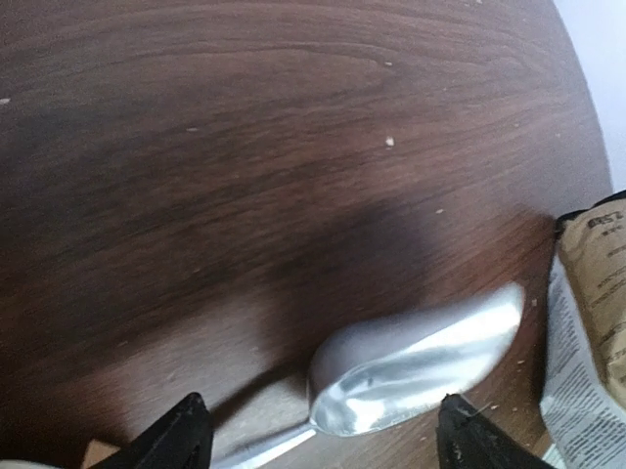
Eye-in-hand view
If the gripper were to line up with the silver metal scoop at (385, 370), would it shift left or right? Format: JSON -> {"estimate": "right"}
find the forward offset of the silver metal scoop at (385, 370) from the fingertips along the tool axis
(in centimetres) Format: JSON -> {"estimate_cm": 2.7}
